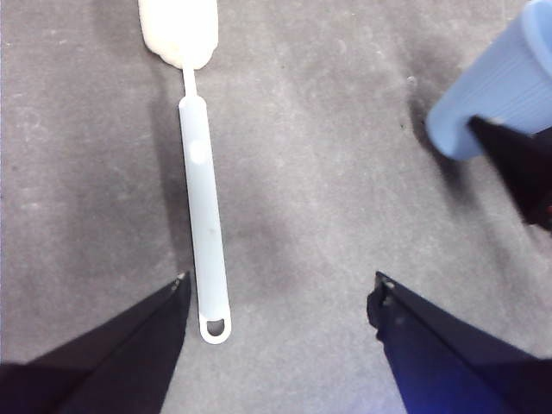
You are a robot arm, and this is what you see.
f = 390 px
**Is the list [the cup at (500, 85), the brush at (205, 224)] already sorted by image x from largest to smallest, with x growing rightward? Return JSON.**
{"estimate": "yes"}

**Where should a robot be, right or left of the cup at (500, 85), to pull it away from the side edge of the picture it's nearest? Return JSON.**
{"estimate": "left"}

**From the camera's view, which way should the gripper move to reach the brush at (205, 224): right or left? Return JSON.**
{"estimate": "left"}

